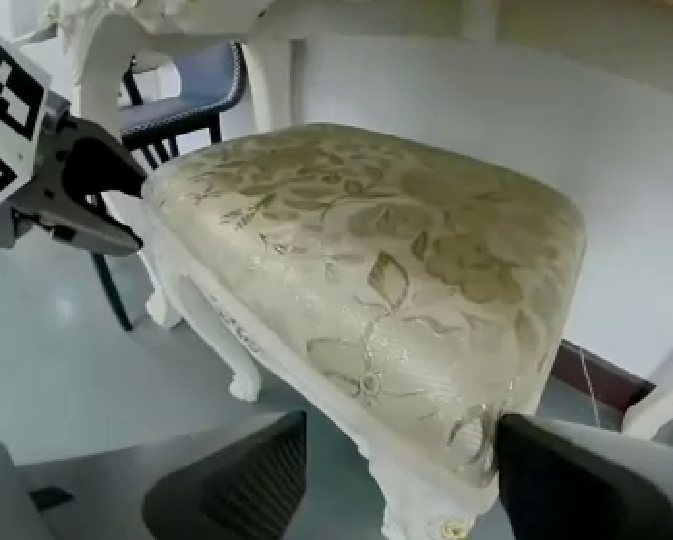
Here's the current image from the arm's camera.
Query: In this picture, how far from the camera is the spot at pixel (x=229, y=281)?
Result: about 12.1 centimeters
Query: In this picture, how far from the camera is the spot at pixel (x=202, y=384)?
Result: about 39.7 centimeters
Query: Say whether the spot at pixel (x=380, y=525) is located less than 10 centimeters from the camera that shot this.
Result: no
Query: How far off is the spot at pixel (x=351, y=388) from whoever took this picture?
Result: about 9.4 centimeters
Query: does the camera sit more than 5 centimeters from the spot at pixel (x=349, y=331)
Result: yes
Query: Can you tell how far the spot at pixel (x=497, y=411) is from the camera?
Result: about 6.9 centimeters
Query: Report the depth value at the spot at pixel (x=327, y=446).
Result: about 29.4 centimeters
